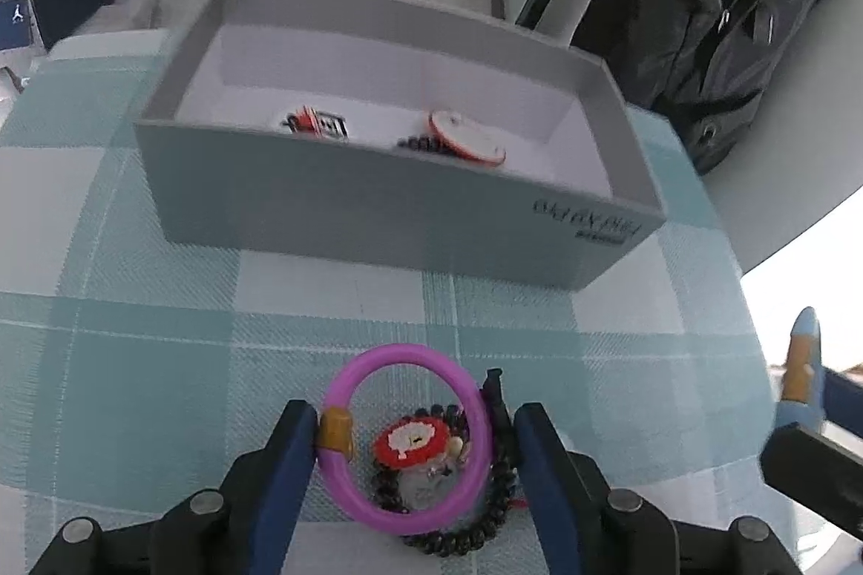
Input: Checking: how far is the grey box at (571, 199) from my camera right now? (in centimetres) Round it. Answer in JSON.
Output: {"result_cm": 14}
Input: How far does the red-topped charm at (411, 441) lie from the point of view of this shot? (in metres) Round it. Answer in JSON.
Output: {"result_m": 0.13}
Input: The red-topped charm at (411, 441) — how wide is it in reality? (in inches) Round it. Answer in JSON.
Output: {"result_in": 1}
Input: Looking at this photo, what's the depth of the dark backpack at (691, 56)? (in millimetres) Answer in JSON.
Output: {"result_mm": 345}
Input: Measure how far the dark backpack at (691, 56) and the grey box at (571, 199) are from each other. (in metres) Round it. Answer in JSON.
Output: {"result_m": 0.37}
